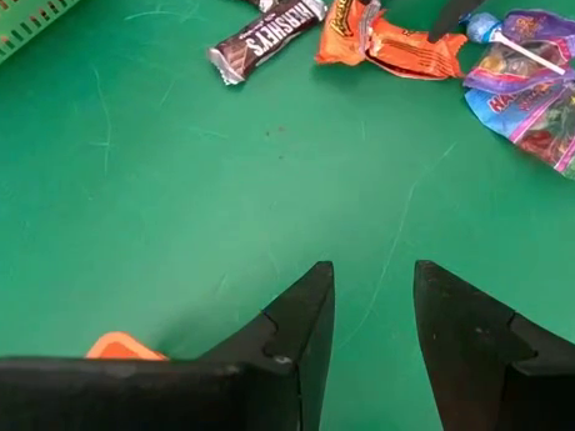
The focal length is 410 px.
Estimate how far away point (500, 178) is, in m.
0.279
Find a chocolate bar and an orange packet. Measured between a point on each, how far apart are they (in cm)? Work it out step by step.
Chocolate bar: at (245, 50), depth ≈ 26.5 cm
Orange packet: at (414, 58), depth ≈ 27.4 cm
Difference in the image plane ≈ 11.3 cm
Depth difference = 27.4 − 26.5 = 0.9 cm
Straight-line distance = √(difference in the image plane² + depth difference²) = √(11.3² + 0.9²) = 11.3 cm
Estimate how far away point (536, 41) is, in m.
0.277
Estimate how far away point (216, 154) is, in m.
0.260
